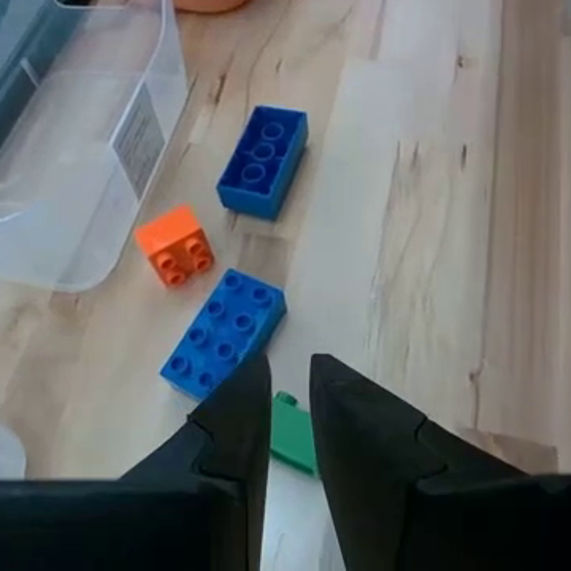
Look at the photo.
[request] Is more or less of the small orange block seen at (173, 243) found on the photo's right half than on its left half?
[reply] less
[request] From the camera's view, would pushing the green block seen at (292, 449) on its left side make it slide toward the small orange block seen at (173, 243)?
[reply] no
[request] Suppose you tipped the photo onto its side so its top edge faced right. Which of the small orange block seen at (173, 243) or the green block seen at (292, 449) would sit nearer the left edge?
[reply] the green block
